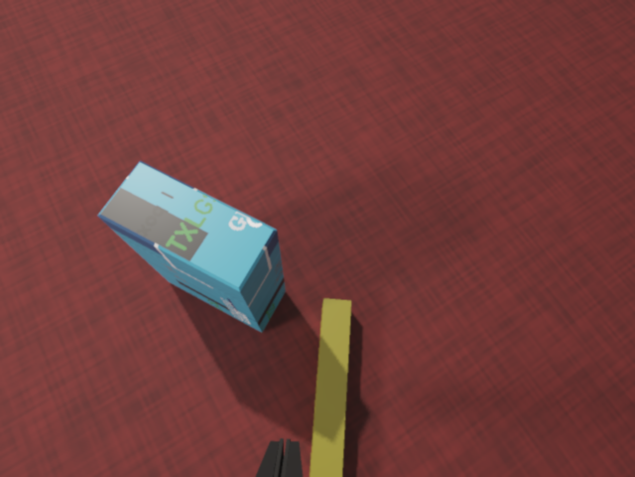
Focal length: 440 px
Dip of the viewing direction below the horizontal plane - 69 deg
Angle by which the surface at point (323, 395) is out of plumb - 90 deg
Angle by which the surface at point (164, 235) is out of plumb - 90 deg
